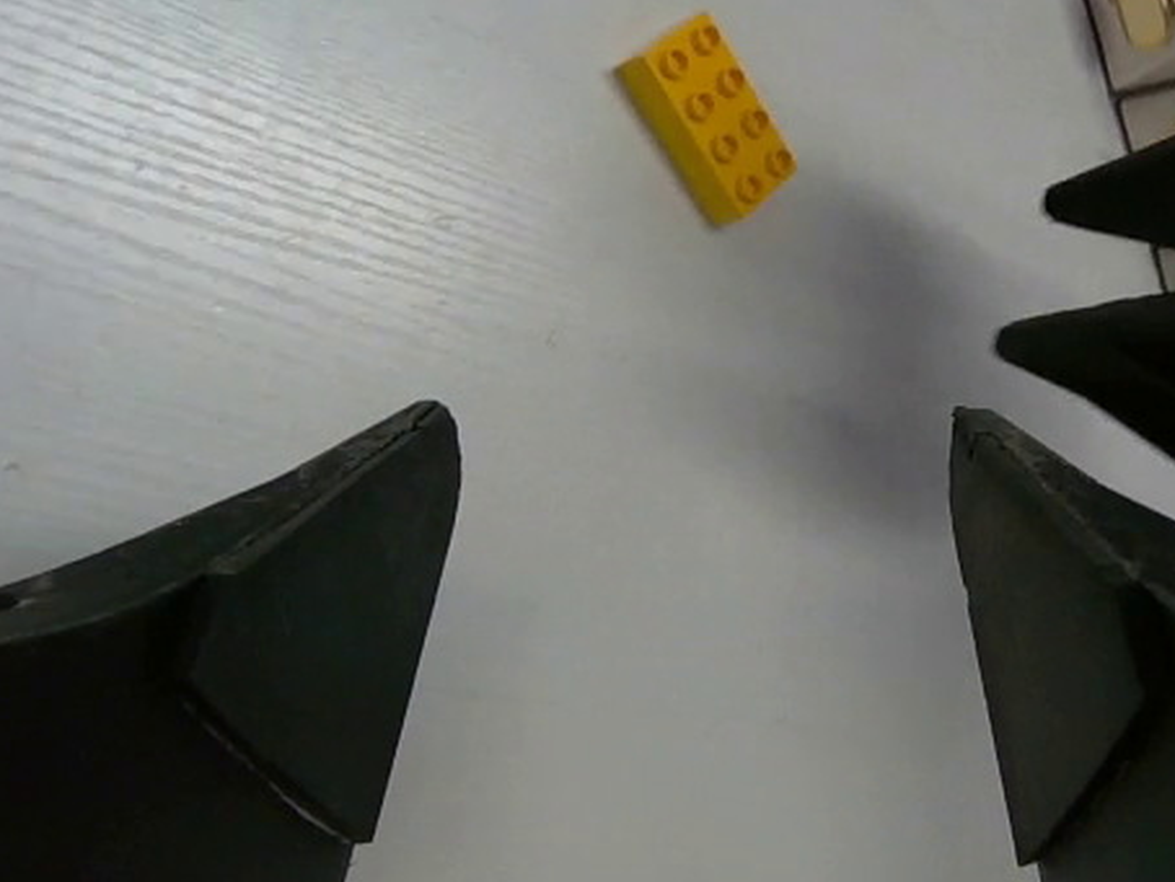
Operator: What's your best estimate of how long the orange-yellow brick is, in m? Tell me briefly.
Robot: Somewhere around 0.063 m.
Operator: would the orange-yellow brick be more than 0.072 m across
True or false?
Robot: False
